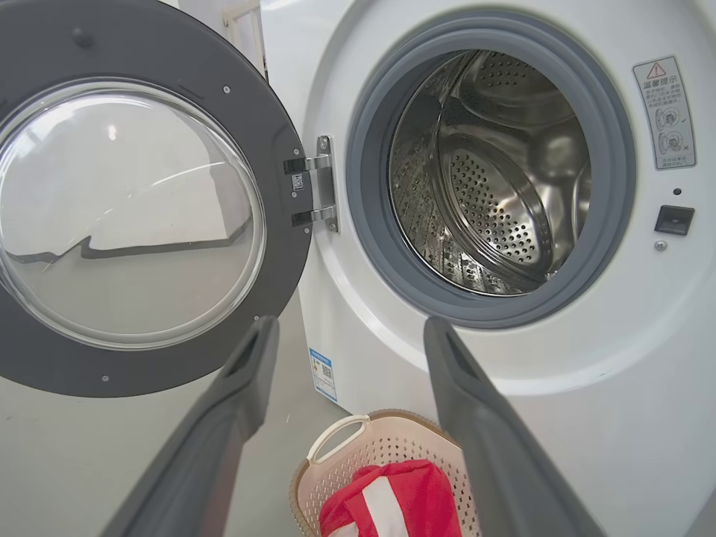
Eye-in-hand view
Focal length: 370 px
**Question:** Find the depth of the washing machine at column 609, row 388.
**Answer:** Approximately 36.1 cm.

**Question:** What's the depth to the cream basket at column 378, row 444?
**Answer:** Approximately 56.1 cm.

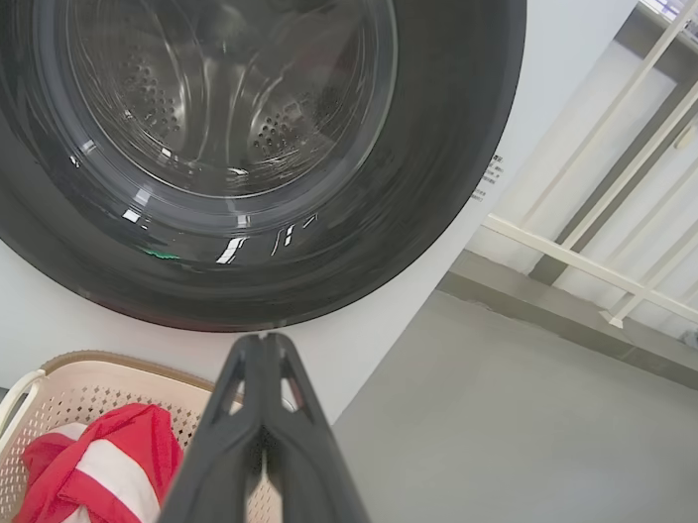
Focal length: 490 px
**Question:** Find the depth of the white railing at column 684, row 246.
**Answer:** Approximately 178.7 cm.

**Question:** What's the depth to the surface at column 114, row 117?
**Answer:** Approximately 44.7 cm.

